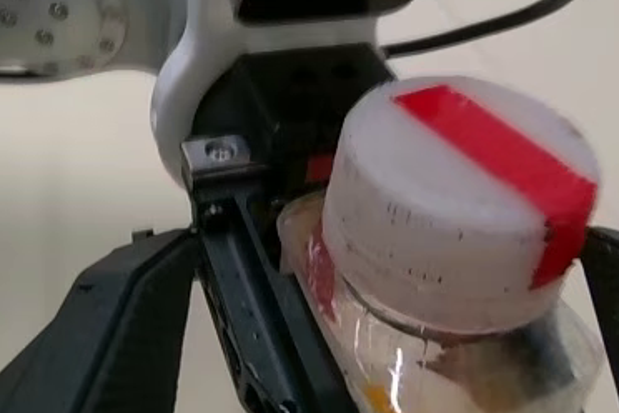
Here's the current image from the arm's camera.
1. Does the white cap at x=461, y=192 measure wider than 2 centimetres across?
yes
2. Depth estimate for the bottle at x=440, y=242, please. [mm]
That's 86 millimetres.
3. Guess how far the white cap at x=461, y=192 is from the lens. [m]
Around 0.087 metres.
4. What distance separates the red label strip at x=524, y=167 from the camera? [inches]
Estimated at 3.6 inches.
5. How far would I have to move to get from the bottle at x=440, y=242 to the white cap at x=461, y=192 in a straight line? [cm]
I'd say 0.7 centimetres.
